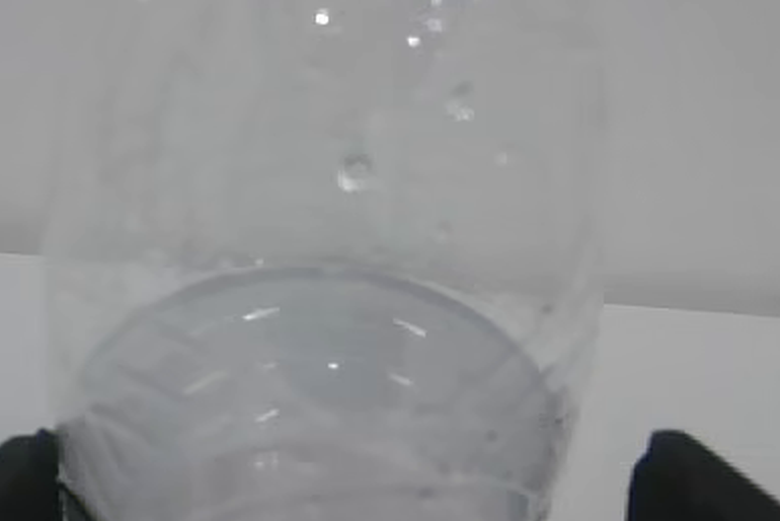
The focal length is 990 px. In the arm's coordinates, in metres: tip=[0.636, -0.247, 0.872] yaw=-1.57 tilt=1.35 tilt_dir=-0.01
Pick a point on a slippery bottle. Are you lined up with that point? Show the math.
Slippery bottle: at (317, 422)
Where the gripper would land if lowered vertically: below the picture
Offset right in the picture ≈ 0.003 m
Offset up in the picture ≈ 0.136 m
Picture right, in the arm's axes = (cos(yaw), sin(yaw)) = (cos(-1.57), sin(-1.57)) = (0.001, -1.000)
Picture up, in the arm's axes = (-sin(yaw), cos(yaw)) = (1.000, 0.001)
Move = offset right · picture right + offset up · picture up = 0.003 · (0.001, -1.000) + 0.136 · (1.000, 0.001) = (0.136, -0.003) m
Goal = tip + move = (0.636, -0.247) + (0.136, -0.003) = (0.772, -0.250) m
Length of the move = √(0.136² + (-0.003)²) = 0.136 m
Lined up (within 0.02 m)? 0.136 ≥ 0.02, so no
